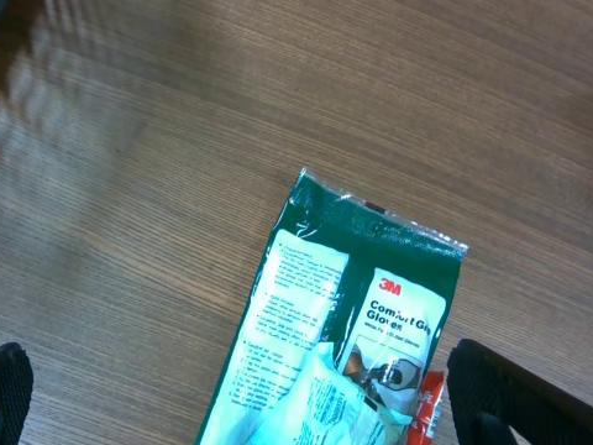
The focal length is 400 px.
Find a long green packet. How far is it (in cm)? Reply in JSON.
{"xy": [358, 271], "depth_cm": 27.1}
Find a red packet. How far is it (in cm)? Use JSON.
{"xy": [430, 399], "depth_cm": 25.8}
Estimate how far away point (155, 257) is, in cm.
27.4
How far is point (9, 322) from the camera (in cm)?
25.9
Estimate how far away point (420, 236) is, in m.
0.29
